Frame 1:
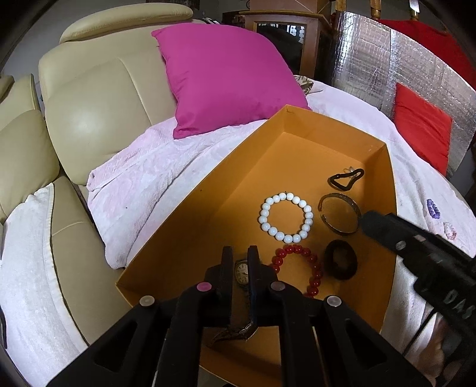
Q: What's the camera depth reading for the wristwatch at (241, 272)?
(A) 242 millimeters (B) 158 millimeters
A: B
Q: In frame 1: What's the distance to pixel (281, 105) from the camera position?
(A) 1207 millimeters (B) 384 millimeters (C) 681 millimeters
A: B
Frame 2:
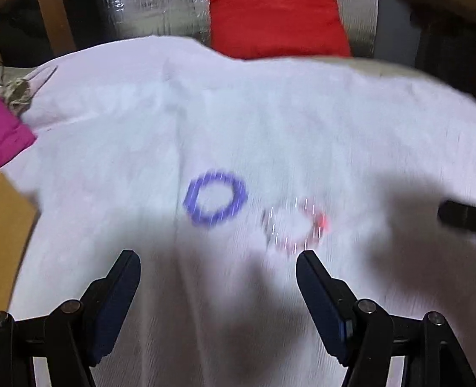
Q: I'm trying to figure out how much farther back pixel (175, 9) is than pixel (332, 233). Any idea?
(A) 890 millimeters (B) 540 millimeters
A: B
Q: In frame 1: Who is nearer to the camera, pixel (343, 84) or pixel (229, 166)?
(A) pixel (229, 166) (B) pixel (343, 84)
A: A
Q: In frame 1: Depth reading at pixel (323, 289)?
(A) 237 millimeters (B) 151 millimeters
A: B
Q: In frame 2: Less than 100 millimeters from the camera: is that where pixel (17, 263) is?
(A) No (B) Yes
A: A
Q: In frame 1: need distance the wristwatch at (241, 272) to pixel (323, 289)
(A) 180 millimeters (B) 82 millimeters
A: B
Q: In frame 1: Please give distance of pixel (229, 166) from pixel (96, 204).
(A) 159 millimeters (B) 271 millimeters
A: B
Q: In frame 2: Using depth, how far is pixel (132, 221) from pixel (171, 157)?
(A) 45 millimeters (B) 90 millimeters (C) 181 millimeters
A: B
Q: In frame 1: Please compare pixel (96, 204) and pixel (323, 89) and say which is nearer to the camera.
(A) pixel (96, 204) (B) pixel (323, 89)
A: A
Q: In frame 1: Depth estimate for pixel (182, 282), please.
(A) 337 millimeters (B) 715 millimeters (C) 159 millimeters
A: C
